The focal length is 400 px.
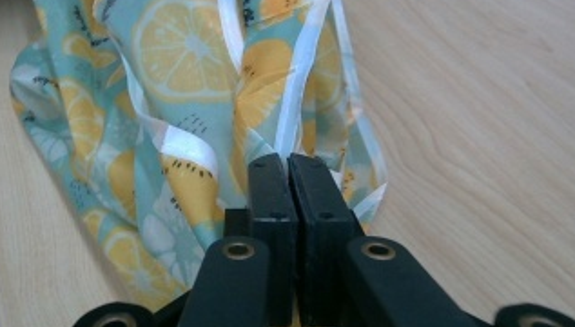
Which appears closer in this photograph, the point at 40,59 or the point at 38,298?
the point at 38,298

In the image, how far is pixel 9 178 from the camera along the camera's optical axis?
0.207 metres

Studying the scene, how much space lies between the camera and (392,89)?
11.23 inches

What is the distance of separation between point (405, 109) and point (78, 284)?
223mm

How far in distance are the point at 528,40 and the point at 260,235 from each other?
34.8 cm

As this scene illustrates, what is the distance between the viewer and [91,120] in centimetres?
18.0

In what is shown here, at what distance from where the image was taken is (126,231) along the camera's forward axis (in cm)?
17.5

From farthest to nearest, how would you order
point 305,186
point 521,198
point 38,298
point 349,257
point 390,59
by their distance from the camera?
point 390,59, point 521,198, point 38,298, point 305,186, point 349,257

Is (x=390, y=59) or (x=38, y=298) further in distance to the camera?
(x=390, y=59)

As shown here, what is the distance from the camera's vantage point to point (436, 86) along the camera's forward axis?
29.3 centimetres

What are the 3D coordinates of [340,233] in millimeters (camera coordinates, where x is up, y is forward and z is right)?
(-14, 78, 10)

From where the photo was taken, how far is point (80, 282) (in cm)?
17.8

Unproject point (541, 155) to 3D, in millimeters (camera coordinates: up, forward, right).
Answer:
(5, 263, 159)

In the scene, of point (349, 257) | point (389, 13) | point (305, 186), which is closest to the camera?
point (349, 257)

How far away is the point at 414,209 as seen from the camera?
0.746 ft

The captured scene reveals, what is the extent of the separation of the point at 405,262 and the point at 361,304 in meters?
0.011

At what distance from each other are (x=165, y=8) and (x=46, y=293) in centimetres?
14.0

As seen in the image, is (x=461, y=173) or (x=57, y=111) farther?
(x=461, y=173)

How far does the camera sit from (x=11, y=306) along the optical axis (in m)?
0.168

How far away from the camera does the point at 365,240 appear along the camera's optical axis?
0.075 m

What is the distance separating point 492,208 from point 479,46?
0.155m

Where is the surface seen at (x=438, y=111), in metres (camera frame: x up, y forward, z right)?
(0.035, 0.277, 0.101)

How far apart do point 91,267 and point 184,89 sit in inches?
4.17
